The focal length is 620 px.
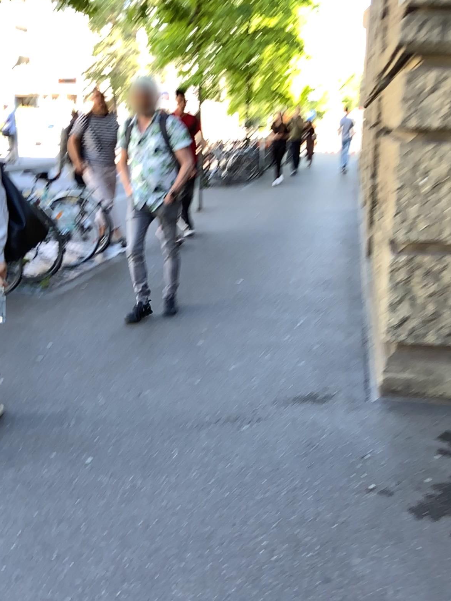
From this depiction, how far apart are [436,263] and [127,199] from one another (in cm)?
225

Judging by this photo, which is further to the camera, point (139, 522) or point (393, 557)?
point (139, 522)

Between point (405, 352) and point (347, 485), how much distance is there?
977 mm

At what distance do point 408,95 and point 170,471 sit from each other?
1.90m

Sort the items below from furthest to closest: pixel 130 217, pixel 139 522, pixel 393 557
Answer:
1. pixel 130 217
2. pixel 139 522
3. pixel 393 557

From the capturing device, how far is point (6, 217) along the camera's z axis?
2.49 metres

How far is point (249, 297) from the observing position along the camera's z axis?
4.83 m

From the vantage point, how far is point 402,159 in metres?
2.79

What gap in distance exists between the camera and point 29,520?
2.18 m

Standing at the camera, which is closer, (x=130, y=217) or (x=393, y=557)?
(x=393, y=557)

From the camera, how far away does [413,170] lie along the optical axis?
2.80m

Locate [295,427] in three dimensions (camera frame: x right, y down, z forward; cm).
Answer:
(32, 58, 278)

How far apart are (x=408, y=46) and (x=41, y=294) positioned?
343cm

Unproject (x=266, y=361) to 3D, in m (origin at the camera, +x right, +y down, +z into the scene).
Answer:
(0.24, 0.35, 3.55)

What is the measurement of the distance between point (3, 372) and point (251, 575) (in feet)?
6.70

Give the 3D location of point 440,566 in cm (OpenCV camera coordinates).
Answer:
(68, 85, 192)

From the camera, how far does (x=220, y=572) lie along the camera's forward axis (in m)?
1.91

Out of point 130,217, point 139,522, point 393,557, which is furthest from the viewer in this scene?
point 130,217

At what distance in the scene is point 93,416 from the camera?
291 cm

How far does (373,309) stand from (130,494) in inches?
57.9

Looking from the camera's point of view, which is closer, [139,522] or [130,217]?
[139,522]

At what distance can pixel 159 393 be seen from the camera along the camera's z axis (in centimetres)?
315

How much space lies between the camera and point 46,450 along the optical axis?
2621 millimetres
